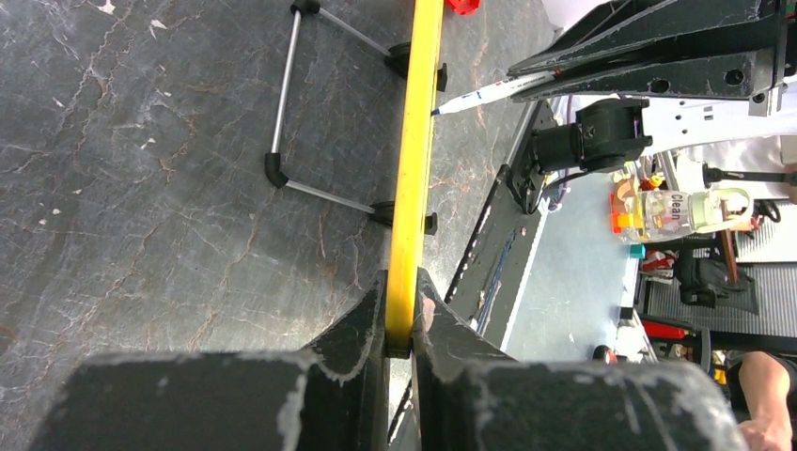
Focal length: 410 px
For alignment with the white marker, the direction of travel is right.
